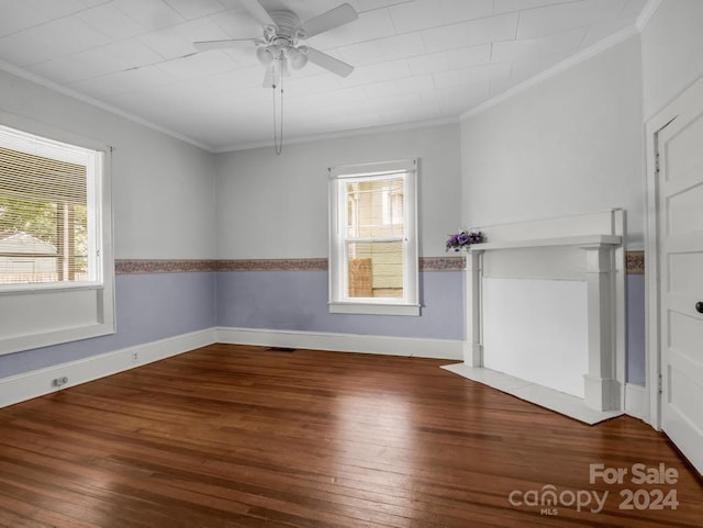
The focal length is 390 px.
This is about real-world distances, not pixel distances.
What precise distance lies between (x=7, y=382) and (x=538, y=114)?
5039 mm

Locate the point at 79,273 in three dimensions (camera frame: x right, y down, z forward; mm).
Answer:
(-2669, 97, 3852)

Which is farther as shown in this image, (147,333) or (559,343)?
(147,333)

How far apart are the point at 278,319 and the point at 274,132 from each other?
2.47 meters

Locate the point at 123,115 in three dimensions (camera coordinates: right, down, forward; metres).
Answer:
(-2.46, -1.60, 4.23)

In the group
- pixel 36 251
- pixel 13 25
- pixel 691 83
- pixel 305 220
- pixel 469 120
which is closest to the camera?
pixel 691 83

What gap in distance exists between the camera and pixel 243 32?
280cm

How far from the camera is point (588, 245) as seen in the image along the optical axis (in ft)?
9.57

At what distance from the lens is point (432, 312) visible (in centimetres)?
469

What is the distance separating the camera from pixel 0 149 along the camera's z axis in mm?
3215

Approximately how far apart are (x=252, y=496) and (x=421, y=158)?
3901mm

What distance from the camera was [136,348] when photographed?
172 inches

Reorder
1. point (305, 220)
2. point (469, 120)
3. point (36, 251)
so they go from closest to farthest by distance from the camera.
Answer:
point (36, 251), point (469, 120), point (305, 220)

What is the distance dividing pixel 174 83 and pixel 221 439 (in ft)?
10.1

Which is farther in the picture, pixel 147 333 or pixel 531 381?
pixel 147 333

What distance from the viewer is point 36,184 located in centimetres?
346

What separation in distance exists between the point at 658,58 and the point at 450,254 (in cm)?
256

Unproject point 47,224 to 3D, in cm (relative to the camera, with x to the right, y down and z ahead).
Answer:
(-275, -36, 355)

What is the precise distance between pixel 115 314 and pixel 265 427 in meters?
2.41

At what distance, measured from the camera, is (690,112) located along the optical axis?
2.11 meters

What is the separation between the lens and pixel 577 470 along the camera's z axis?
83.3 inches

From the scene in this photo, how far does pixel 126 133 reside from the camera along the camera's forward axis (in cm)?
428
